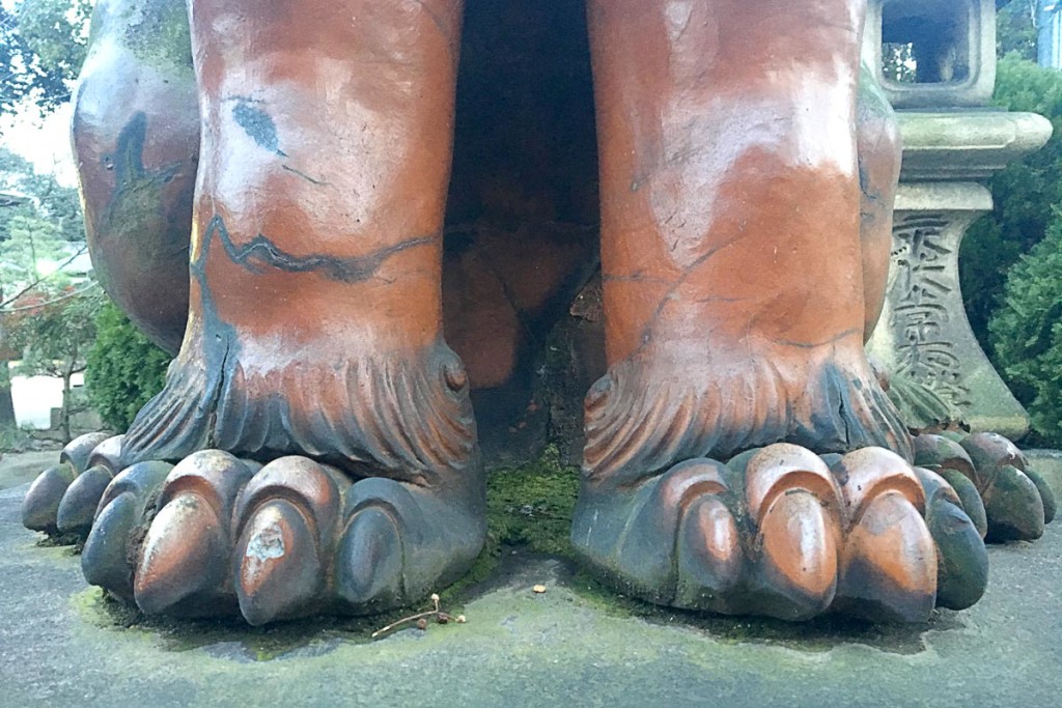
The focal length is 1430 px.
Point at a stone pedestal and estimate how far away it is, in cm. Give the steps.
Location: (933, 270)
Endpoints: (933, 423), (956, 114)
Apparent size = √((956 - 933)² + (423 - 114)²) = 310 px
Actual size ≈ 80.0 cm
Distance from the camera = focal length · actual size / apparent size = 1430 · 80.0 / 310 = 369.0 cm
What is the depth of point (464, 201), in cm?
181.3
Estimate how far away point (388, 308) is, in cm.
134.2
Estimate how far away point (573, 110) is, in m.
1.745
